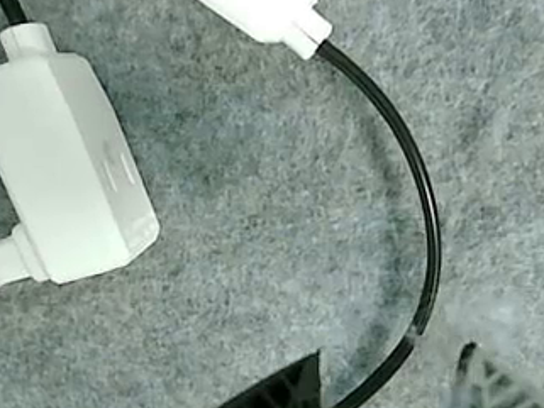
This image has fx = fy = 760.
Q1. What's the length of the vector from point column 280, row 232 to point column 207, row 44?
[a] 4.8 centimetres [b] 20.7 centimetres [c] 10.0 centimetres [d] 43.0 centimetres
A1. a

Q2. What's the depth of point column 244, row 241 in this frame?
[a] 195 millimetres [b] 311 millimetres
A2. a

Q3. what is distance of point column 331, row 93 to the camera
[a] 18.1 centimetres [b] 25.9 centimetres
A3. a

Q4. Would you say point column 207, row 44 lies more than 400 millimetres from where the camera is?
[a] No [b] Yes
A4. a

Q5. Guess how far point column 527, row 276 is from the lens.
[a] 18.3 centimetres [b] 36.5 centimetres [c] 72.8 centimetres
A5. a

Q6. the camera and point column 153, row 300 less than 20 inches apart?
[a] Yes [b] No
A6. a

